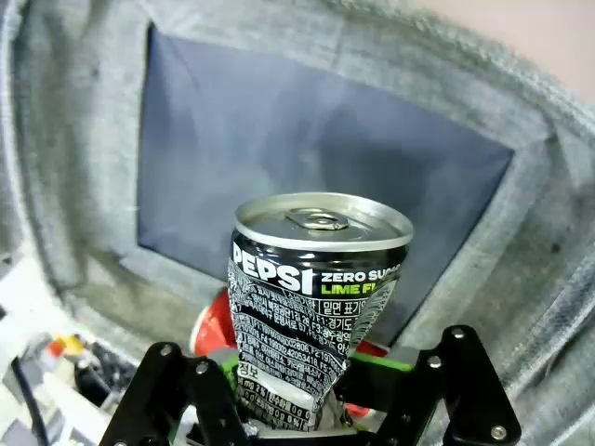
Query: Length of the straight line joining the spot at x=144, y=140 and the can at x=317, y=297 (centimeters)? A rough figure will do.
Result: roughly 17 cm
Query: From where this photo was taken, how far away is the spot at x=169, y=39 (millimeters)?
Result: Somewhere near 156 mm.
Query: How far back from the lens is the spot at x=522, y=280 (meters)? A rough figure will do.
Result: Around 0.15 m.
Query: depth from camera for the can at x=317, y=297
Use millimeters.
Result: The can at x=317, y=297 sits about 81 mm away.
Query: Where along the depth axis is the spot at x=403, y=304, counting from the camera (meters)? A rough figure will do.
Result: Somewhere near 0.21 m.
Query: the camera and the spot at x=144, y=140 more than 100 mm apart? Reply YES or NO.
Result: YES
